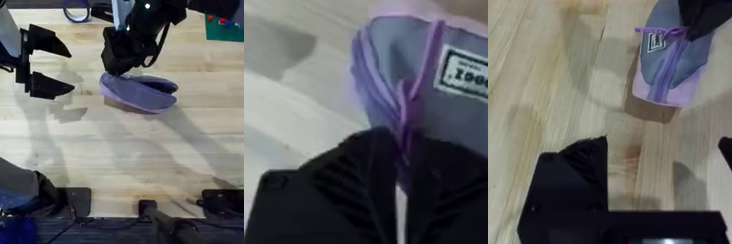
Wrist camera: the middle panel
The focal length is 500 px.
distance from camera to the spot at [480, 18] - 12.2 inches
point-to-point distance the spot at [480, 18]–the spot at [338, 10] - 3.8 inches
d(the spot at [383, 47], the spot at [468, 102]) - 1.7 inches
